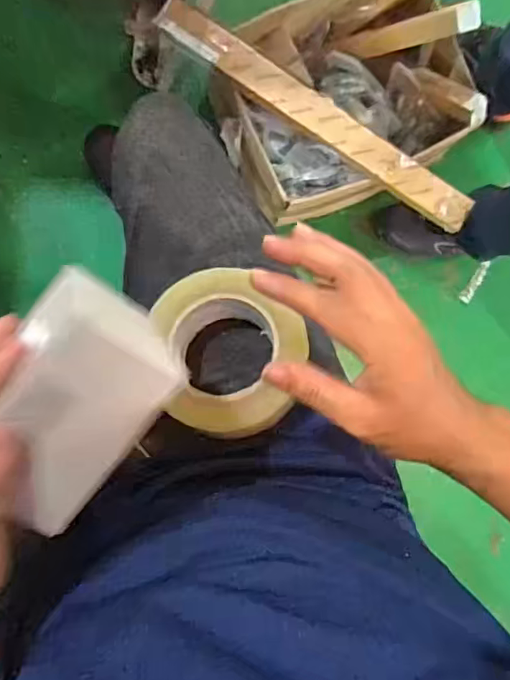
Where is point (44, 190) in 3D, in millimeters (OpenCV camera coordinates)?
(-410, -290, 1116)

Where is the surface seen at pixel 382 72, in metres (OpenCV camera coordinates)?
(0.256, -0.536, 1.143)

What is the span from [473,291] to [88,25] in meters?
0.986

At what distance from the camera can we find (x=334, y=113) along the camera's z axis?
0.969 m

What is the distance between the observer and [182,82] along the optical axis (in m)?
1.129

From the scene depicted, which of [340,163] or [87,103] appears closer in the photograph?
[340,163]

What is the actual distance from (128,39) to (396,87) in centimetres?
55.1

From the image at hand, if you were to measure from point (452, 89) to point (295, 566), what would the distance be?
1024mm

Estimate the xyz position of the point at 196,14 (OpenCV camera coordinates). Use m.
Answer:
(-0.095, -0.532, 0.941)

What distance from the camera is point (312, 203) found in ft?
3.335

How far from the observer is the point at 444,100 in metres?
1.073

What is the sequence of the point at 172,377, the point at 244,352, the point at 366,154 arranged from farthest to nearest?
the point at 366,154
the point at 244,352
the point at 172,377

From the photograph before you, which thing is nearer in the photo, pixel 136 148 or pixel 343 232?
pixel 136 148

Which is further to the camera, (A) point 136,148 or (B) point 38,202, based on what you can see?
(B) point 38,202

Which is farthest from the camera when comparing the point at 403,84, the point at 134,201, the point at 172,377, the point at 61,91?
the point at 61,91

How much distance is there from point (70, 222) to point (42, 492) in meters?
0.947

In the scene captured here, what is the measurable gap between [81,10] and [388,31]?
61.3cm

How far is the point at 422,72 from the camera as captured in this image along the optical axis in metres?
1.082

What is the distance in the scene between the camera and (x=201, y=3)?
3.062 feet

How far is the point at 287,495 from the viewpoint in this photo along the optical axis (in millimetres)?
419

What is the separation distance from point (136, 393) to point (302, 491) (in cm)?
18.6

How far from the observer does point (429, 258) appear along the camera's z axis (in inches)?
48.07

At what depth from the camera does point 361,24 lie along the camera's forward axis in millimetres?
1103
